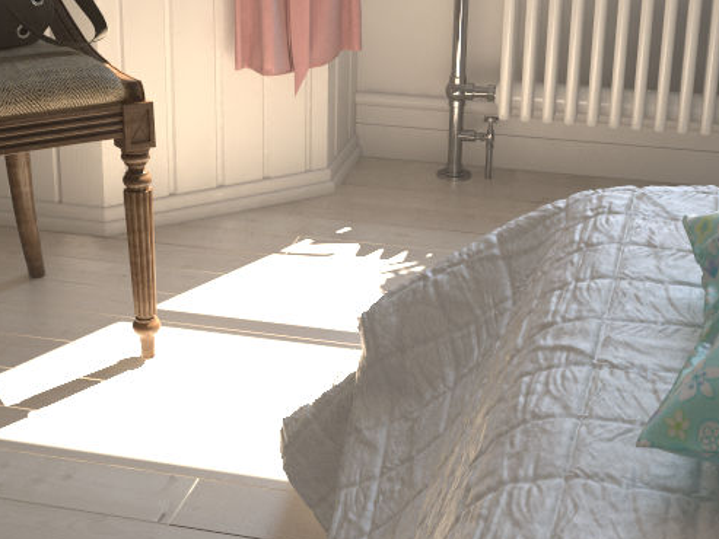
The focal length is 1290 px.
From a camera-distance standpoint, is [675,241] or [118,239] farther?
[118,239]

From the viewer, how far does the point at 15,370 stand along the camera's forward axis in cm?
202

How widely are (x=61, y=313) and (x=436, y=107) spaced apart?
1.12 metres

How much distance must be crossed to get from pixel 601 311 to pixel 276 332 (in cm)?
116

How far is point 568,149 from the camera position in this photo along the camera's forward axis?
9.67 ft

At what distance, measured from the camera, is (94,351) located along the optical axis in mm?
2083

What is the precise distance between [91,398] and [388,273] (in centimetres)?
68

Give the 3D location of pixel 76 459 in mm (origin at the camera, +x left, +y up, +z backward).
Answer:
(388, -259, -1783)

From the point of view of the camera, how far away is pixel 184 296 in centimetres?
229

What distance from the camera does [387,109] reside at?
3.01 meters

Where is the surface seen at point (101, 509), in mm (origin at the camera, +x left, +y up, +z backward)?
(331, -306, -1673)

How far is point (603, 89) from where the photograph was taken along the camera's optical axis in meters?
2.78

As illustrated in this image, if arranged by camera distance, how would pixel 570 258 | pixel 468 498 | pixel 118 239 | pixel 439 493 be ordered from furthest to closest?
pixel 118 239, pixel 570 258, pixel 439 493, pixel 468 498

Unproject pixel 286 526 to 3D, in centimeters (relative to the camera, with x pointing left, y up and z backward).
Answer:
(9, -32, -165)

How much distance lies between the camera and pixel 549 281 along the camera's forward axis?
3.81 ft

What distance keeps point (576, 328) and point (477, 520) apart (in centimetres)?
26

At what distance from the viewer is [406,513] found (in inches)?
45.1

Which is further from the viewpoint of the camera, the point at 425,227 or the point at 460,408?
the point at 425,227

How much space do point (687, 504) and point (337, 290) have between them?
156cm

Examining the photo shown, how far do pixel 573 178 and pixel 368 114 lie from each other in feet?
1.65

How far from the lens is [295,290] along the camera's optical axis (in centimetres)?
232

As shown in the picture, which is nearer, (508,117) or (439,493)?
(439,493)

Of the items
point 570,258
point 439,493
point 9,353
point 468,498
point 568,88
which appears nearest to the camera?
point 468,498
